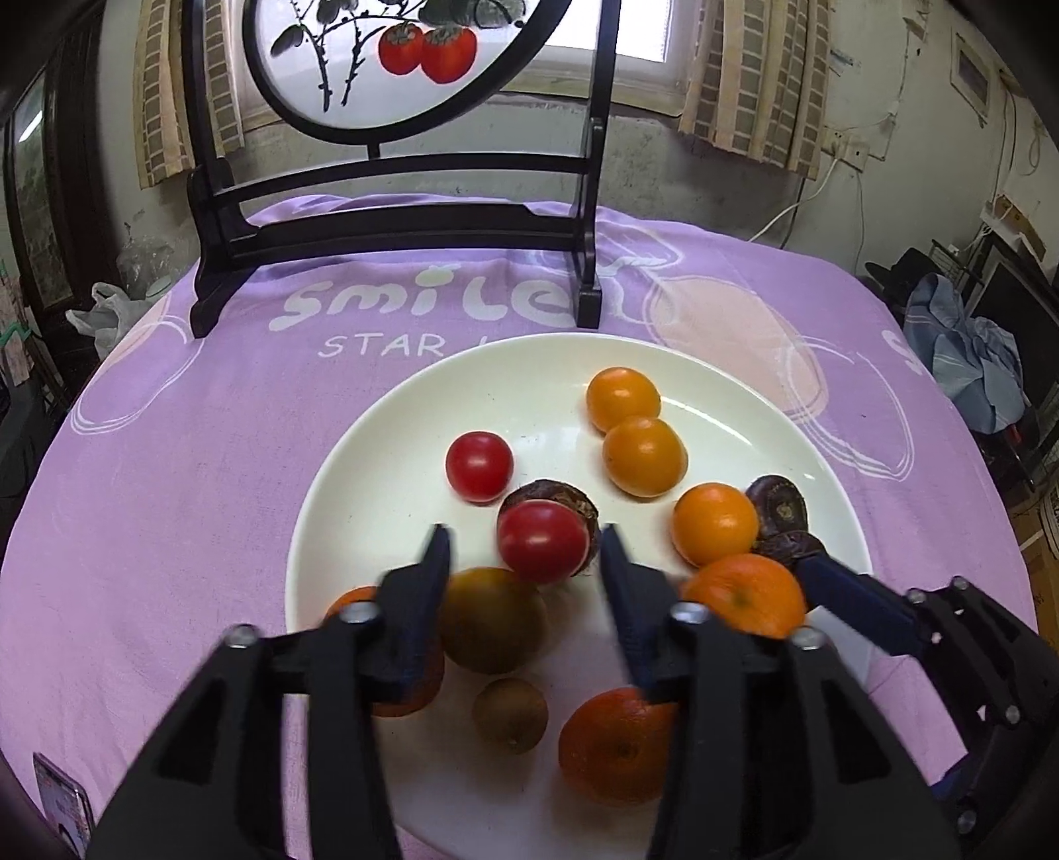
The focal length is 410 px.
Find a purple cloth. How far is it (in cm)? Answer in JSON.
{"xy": [196, 473], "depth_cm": 18.2}
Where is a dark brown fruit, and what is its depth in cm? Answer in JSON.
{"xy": [509, 712], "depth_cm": 10.6}
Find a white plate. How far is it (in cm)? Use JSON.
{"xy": [380, 491], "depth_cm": 17.3}
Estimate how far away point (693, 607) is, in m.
0.08
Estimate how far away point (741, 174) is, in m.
0.73
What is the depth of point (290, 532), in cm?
17.0
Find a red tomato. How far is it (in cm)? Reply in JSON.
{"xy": [480, 464], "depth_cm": 16.9}
